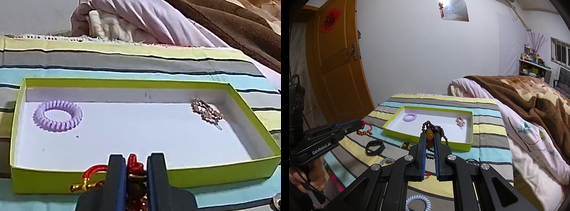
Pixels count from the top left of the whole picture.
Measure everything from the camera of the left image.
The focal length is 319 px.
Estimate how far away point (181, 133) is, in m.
0.38
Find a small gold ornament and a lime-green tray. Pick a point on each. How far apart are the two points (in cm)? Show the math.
Small gold ornament: at (205, 109), depth ≈ 42.2 cm
Lime-green tray: at (259, 134), depth ≈ 36.2 cm
Difference across the image ≈ 6.1 cm
Depth difference = 42.2 − 36.2 = 6.0 cm
Distance = √(difference across the image² + depth difference²) = √(6.1² + 6.0²) = 8.6 cm
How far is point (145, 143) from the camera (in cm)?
35.0
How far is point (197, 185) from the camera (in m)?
0.30
